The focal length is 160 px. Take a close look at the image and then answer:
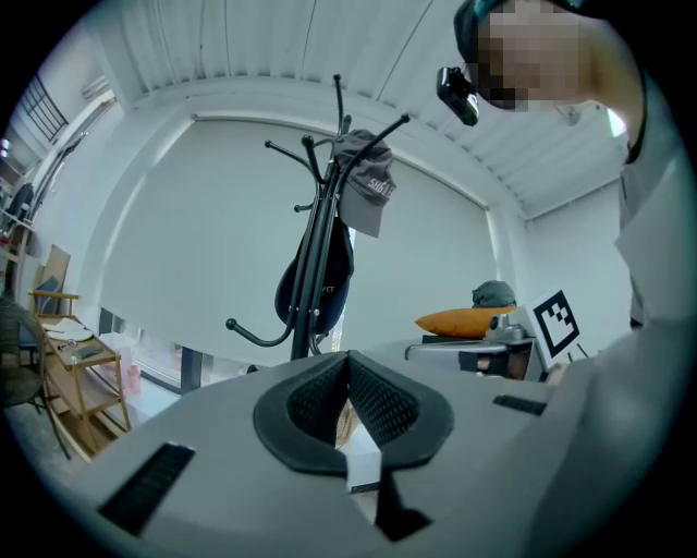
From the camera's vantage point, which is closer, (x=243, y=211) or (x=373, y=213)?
(x=373, y=213)

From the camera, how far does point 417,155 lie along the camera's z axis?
4.393 ft

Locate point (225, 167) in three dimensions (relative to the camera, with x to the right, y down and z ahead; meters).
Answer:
(-0.871, -0.781, 0.894)

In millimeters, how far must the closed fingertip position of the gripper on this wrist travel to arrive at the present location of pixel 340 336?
838

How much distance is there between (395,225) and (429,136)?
109.6cm

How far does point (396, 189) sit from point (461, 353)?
144.0 cm

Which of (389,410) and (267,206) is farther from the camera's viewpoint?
(267,206)

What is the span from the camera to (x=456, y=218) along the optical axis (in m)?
1.45

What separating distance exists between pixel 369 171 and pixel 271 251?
0.74 meters

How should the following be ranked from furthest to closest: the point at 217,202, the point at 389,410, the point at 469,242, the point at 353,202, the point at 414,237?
the point at 469,242 → the point at 414,237 → the point at 217,202 → the point at 353,202 → the point at 389,410

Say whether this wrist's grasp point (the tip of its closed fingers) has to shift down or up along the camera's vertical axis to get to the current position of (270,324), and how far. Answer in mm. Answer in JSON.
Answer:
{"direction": "down", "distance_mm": 200}

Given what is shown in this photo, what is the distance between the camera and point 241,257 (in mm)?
821

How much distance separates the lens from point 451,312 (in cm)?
68.4

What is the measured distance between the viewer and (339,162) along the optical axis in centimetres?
35.3

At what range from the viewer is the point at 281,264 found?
0.88m

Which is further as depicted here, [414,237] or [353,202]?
[414,237]

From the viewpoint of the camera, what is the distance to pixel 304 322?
0.27 m

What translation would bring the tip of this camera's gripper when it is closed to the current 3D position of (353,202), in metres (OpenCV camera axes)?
(0.006, -0.217, 0.236)

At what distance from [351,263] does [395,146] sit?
157.9cm

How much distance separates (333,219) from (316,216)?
0.04 metres

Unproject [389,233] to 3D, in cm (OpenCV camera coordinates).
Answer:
(30.2, -30.2, 113.9)

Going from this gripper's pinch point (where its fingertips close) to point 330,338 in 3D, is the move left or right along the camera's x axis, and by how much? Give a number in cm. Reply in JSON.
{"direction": "left", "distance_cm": 10.1}

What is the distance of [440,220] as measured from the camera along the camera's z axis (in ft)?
4.44

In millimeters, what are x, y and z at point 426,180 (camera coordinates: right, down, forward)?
(798, -963, 1428)

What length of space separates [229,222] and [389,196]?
0.95m

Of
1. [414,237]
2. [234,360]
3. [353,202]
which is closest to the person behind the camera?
[353,202]

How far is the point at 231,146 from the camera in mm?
935
